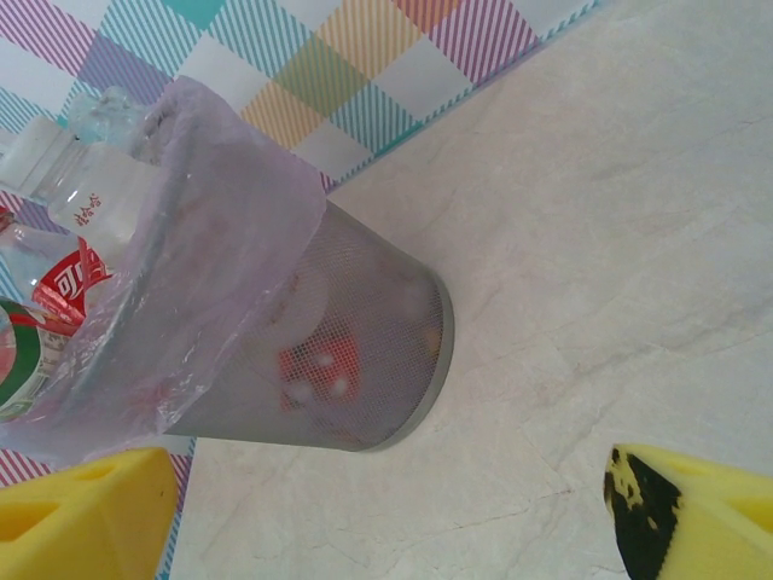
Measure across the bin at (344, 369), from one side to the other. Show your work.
True size ≈ 20.1 cm
Opposite edges: (284, 442), (411, 258)
Apparent size = √((411 - 284)² + (442 - 258)²) = 224 px
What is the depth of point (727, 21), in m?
0.353
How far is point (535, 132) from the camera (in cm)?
45.6
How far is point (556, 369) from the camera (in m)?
0.358
